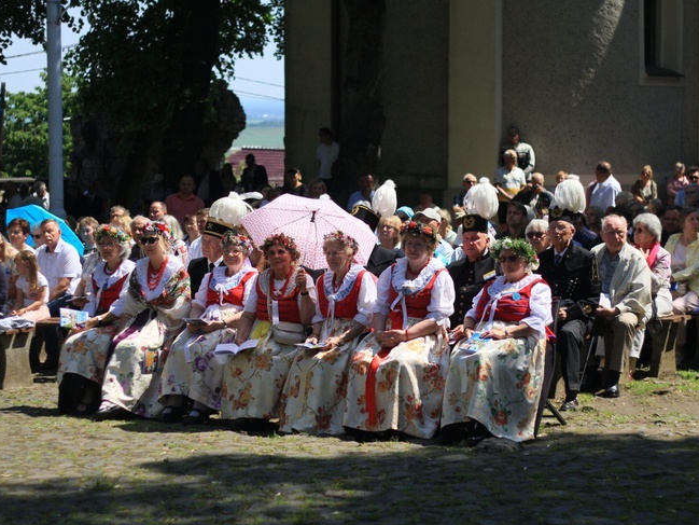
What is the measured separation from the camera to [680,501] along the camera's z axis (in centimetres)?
743

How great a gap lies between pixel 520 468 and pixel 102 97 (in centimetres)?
1485

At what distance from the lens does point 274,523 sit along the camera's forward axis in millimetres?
6985

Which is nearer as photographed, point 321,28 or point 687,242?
point 687,242

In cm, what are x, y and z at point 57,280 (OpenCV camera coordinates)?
(-313, 20, 1333)

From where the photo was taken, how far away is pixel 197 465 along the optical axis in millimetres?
8476

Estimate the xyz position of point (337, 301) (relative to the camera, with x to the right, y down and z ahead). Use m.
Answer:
(-0.10, 0.31, 10.09)

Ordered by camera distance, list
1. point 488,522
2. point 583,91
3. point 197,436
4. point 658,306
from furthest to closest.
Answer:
point 583,91 > point 658,306 > point 197,436 > point 488,522

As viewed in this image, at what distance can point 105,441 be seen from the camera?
9.46 m

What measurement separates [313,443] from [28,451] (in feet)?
6.89

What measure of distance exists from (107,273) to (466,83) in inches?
385

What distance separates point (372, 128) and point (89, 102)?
18.7 ft

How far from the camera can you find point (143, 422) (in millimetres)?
10451

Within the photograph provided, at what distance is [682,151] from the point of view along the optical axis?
21776mm

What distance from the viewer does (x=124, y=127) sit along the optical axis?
2202cm

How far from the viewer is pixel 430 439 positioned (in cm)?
953

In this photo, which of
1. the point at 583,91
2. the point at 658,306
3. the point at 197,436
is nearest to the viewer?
the point at 197,436

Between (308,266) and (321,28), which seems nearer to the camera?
(308,266)

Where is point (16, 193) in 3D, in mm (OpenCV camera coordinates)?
(-6671, -1382, 24921)

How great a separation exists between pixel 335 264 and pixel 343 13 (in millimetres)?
13047

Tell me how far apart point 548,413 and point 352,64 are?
9.32 meters

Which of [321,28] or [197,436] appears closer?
[197,436]

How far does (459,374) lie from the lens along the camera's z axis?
368 inches
